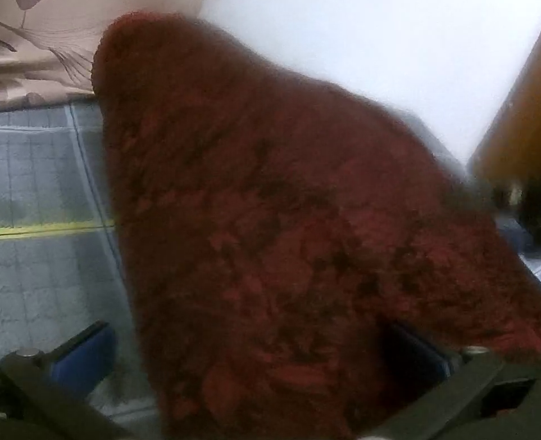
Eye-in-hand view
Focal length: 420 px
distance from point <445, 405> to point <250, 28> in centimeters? 46.4
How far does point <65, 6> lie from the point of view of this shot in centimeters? 30.3
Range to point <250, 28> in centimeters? 45.3
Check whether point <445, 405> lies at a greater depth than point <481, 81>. No.
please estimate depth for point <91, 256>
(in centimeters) 18.9
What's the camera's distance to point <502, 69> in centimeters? 70.6
